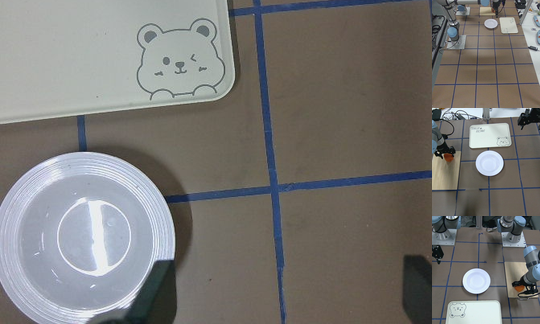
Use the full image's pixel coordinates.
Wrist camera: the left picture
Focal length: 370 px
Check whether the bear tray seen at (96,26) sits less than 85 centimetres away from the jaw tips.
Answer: yes
